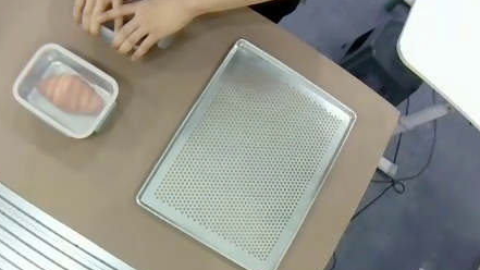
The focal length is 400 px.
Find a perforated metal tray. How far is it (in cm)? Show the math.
Position in the image: (237, 178)
Edge pixels: (200, 242), (302, 77)
Apparent span = √((302 − 200)² + (242 − 77)²) = 194 px
True span ≈ 40.6 cm
Depth = focal length × true span / apparent span = 400 × 40.6 / 194 = 83.7 cm
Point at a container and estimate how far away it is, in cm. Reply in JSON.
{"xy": [51, 61], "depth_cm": 73.1}
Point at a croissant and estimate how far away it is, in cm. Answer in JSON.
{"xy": [65, 90], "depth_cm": 70.4}
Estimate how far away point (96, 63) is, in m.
0.760
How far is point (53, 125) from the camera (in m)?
0.679
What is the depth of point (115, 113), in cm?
75.8
